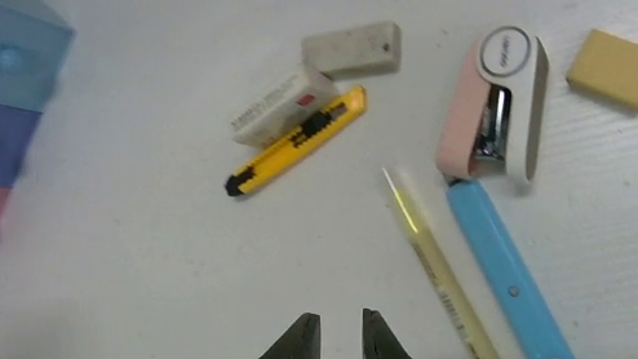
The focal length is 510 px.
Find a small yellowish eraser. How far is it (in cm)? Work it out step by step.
Position in the image: (616, 69)
Opposite edges: (607, 97), (628, 40)
Apparent size = sqrt((628 - 607)^2 + (97 - 40)^2) = 61 px
Physical size ≈ 2.3 cm
Depth = focal length * physical size / apparent size = 510 * 2.3 / 61 = 19.2 cm
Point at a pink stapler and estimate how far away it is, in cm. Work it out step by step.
Position in the image: (495, 114)
Opposite edges: (486, 161), (503, 26)
Apparent size = sqrt((503 - 486)^2 + (161 - 26)^2) = 136 px
Physical size ≈ 5.5 cm
Depth = focal length * physical size / apparent size = 510 * 5.5 / 136 = 20.6 cm
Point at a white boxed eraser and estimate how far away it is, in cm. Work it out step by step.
Position in the image: (306, 91)
Opposite edges: (235, 141), (325, 76)
Apparent size = sqrt((325 - 235)^2 + (141 - 76)^2) = 111 px
Physical size ≈ 6.0 cm
Depth = focal length * physical size / apparent size = 510 * 6.0 / 111 = 27.6 cm
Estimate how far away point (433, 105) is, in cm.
25.4
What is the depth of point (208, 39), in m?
0.323
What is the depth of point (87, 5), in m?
0.382
